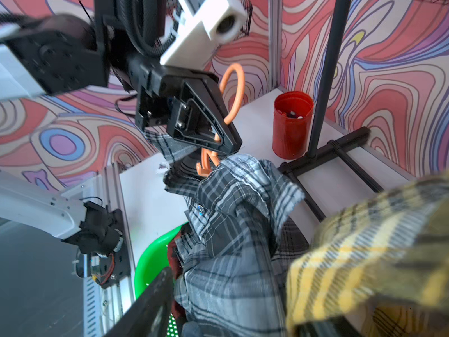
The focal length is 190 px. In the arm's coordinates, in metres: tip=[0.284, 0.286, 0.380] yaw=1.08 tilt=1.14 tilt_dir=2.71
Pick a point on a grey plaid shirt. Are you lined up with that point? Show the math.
Grey plaid shirt: at (232, 295)
Spot straight below the gripper: (242, 291)
Offset right in the picture: about -0.008 m
Offset up in the picture: about -0.001 m
Picture right, in the arm's axes = (cos(yaw), sin(yaw)) = (cos(1.08), sin(1.08)) = (0.471, 0.882)
Picture up, in the arm's axes = (-sin(yaw), cos(yaw)) = (-0.882, 0.471)
Move = offset right * picture right + offset up * picture up = -0.008 * (0.471, 0.882) + (-0.001) * (-0.882, 0.471) = (-0.003, -0.008) m
Goal = tip + move = (0.284, 0.286) + (-0.003, -0.008) = (0.281, 0.278) m
Length of the move = sqrt((-0.003)^2 + (-0.008)^2) = 0.009 m
Lined up (within 0.02 m)? 0.009 < 0.02, so yes
